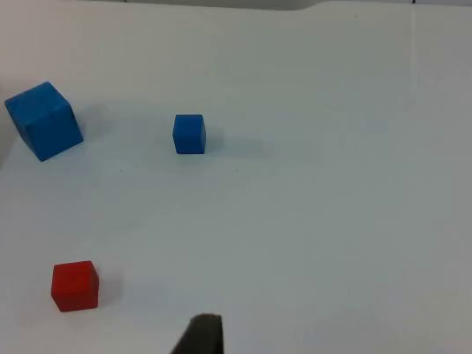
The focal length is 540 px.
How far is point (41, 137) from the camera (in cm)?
53.7
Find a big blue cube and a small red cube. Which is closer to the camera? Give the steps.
Big blue cube: at (45, 121), depth ~ 52.7 cm
Small red cube: at (75, 287), depth ~ 42.5 cm
Comparison: 42.5 < 52.7
Closer: small red cube
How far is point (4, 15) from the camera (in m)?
0.744
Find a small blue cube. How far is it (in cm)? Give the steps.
Position in the image: (190, 134)
Edge pixels: (189, 114), (189, 154)
Apparent size = 154 - 114 = 40 px
True size ~ 4.0 cm
Depth = focal length * true size / apparent size = 540 * 4.0 / 40 = 54.0 cm
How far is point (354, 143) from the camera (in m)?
0.558
